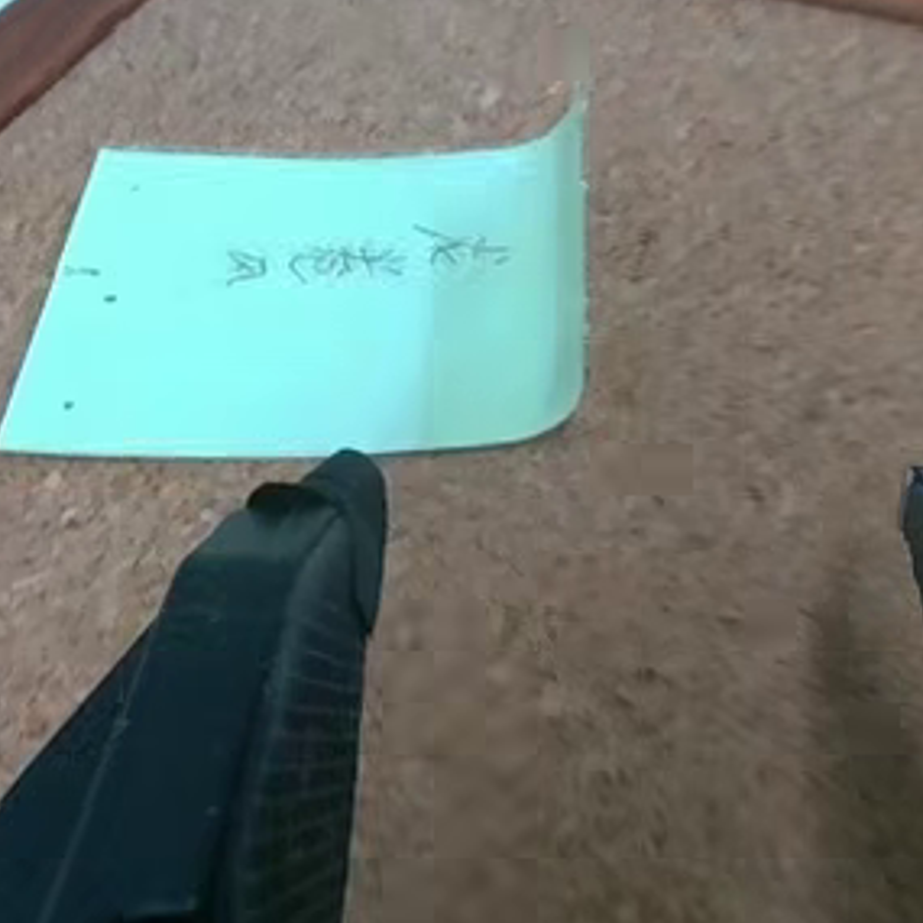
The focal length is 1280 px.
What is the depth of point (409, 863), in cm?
10.8
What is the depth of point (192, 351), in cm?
14.9
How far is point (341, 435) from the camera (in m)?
0.14
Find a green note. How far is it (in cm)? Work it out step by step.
Pixel: (247, 302)
Edge pixels: (47, 304), (583, 268)
Span in the image = sqrt((583 - 47)^2 + (304 - 268)^2) = 537 px
True span: about 6.5 cm
Distance = focal length * true span / span in the image = 1280 * 6.5 / 537 = 15.5 cm
